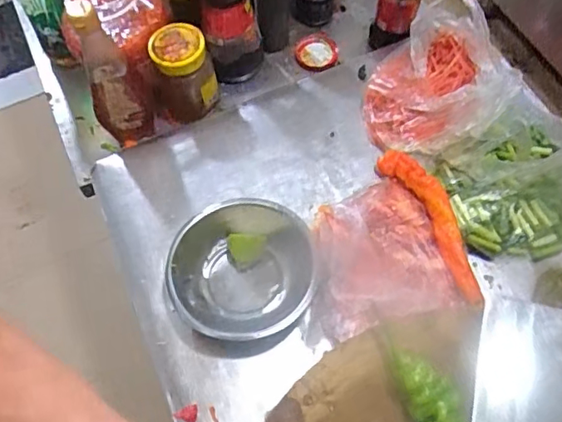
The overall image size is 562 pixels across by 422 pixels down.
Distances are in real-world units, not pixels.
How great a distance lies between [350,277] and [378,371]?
0.15 metres

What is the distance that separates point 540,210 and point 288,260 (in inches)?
11.85

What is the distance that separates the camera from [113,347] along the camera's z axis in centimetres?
133.4

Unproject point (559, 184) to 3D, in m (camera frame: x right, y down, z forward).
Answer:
(0.333, -0.031, 0.650)

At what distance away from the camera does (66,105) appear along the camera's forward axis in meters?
0.81

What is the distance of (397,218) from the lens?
63.2 cm

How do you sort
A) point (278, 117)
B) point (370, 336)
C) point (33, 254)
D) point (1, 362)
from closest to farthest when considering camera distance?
point (1, 362) < point (370, 336) < point (278, 117) < point (33, 254)

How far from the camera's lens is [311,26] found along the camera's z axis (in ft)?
2.90

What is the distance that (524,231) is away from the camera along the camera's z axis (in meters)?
0.62

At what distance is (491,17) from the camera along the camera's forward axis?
73.08 inches

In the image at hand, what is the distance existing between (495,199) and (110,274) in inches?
43.92

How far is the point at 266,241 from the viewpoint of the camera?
64.3cm

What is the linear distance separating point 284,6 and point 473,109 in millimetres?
379

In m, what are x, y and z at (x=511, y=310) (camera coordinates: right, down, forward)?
(0.204, 0.088, 0.481)

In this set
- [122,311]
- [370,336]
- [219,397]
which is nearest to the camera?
[370,336]

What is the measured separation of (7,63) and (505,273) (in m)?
1.70

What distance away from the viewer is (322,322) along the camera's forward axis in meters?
0.59

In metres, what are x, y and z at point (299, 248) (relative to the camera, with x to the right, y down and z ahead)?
(0.022, 0.044, 0.636)

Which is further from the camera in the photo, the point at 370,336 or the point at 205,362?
the point at 205,362

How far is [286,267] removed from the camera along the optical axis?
631 millimetres

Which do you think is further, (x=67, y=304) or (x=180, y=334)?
(x=67, y=304)

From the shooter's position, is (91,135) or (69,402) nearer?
(69,402)

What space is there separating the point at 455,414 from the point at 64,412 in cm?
28.8
